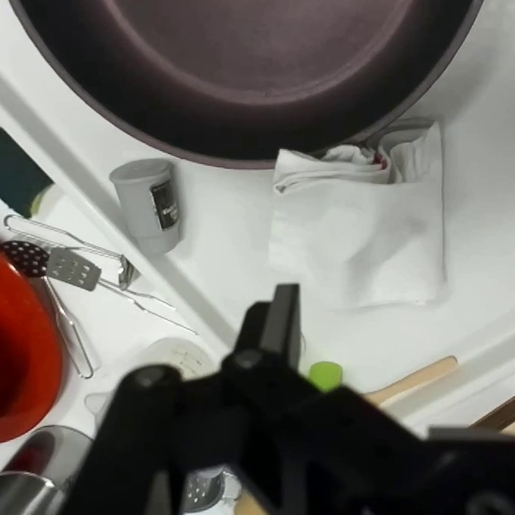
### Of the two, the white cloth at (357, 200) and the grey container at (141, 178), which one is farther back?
The grey container lies farther out.

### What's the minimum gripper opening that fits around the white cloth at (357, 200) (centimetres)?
Approximately 12.9 centimeters.

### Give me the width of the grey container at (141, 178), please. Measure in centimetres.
4.0 centimeters

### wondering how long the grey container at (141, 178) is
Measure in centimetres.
7.4 centimeters or so.

